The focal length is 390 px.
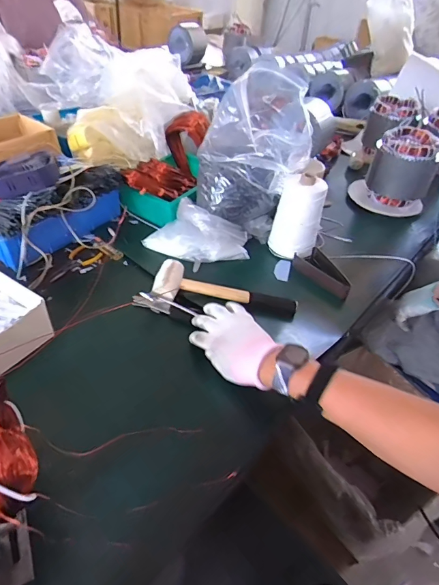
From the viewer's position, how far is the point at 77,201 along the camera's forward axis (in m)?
0.739

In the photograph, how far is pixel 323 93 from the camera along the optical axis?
5.717ft

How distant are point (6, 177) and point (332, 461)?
43.03 inches

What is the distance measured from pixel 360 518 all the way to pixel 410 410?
447mm

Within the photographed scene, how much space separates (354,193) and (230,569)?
92.5 cm

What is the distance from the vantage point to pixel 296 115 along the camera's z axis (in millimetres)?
826

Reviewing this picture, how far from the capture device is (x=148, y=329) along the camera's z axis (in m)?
0.738

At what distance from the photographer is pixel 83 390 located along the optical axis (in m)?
0.699

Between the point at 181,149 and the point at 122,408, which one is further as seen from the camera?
the point at 181,149

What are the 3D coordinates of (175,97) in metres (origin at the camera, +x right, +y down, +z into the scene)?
(-0.123, -0.547, 1.088)

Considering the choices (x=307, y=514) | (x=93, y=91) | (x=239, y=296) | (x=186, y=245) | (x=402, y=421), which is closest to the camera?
(x=402, y=421)

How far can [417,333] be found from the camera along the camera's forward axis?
0.999 metres

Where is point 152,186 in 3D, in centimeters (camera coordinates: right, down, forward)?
(-14.8, -23.3, 85.4)

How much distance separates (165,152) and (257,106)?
0.283 m

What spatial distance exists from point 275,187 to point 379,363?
58.3cm

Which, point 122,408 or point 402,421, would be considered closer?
point 402,421

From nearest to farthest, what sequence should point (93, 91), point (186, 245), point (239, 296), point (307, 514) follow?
point (239, 296), point (186, 245), point (307, 514), point (93, 91)

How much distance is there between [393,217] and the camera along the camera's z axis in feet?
3.458

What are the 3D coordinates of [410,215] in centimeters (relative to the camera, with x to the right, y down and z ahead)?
(52.4, -21.3, 106.9)

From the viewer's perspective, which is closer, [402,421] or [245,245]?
[402,421]

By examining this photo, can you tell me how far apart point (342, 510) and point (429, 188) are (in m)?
0.818

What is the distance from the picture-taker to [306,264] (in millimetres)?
800

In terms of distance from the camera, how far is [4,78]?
126.6 cm
